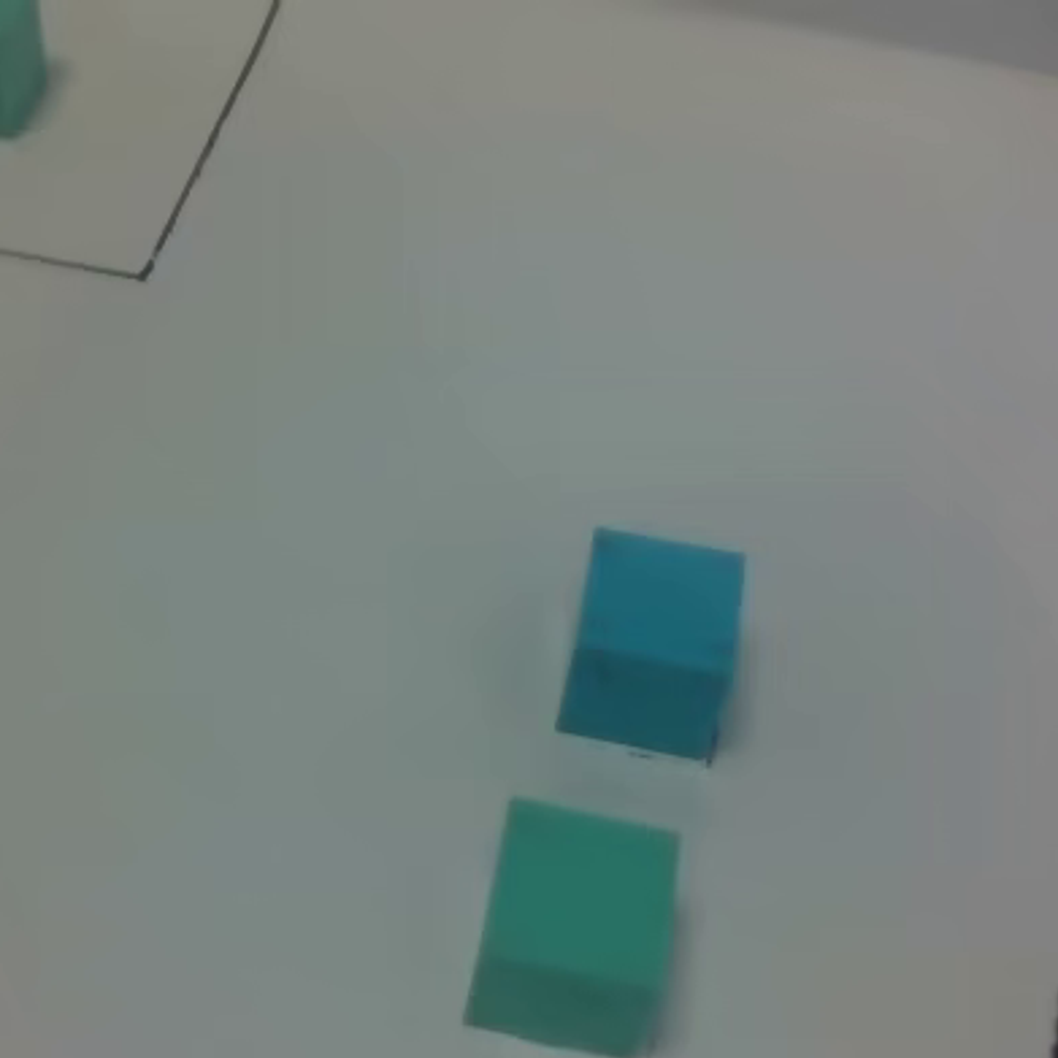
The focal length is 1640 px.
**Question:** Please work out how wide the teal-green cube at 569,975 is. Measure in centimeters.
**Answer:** Roughly 4.0 cm.

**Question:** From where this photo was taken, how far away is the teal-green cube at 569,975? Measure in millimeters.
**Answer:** 345 mm from the camera.

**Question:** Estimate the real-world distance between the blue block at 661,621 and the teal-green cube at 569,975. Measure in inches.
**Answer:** Close to 3.9 in.

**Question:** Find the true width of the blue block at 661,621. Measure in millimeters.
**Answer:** Close to 37 mm.

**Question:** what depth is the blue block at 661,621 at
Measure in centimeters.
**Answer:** It's about 40.1 cm away.

